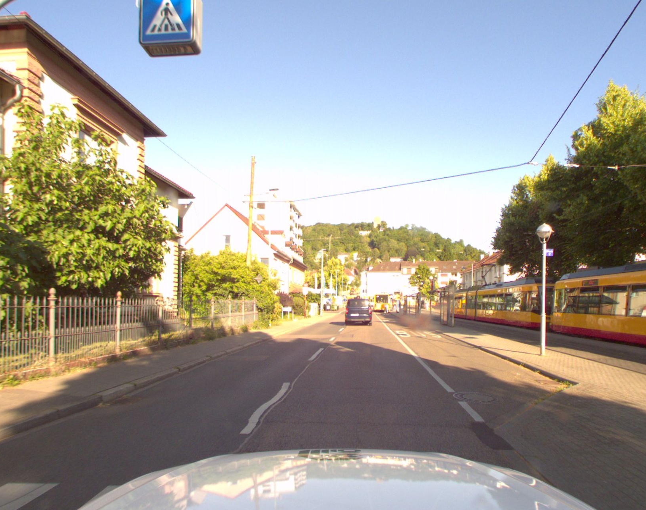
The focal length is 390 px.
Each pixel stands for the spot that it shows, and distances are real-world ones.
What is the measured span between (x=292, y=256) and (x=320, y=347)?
43912mm

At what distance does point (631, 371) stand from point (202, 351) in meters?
11.8

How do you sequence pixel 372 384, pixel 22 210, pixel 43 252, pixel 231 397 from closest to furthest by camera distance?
pixel 231 397
pixel 372 384
pixel 43 252
pixel 22 210

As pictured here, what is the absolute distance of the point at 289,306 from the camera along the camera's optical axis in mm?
36030

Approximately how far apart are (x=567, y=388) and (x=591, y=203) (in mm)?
21128

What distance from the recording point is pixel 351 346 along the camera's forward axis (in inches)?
557

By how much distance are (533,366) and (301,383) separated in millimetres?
5956

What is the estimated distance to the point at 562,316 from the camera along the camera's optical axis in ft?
64.8

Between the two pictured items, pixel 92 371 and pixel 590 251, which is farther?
pixel 590 251

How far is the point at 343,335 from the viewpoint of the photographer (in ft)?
63.5

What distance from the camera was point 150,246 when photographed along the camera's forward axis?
34.4 ft

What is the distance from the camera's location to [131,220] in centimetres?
975

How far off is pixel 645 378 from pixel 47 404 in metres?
11.1

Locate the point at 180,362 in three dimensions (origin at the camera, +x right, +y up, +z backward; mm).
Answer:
(-3794, -2820, -9957)

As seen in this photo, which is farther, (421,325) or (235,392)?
(421,325)

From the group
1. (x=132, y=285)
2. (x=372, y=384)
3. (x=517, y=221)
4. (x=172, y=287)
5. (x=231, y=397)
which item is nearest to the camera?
(x=231, y=397)

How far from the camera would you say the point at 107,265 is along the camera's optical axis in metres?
9.29

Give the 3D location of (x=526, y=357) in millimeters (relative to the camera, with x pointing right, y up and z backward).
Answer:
(5715, -2865, -10564)

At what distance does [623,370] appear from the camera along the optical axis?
8704 millimetres

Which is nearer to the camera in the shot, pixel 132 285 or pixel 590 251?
pixel 132 285

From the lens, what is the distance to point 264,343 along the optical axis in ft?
52.0

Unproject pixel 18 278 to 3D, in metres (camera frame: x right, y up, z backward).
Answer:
(-6.02, -0.49, -7.63)

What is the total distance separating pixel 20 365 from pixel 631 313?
760 inches
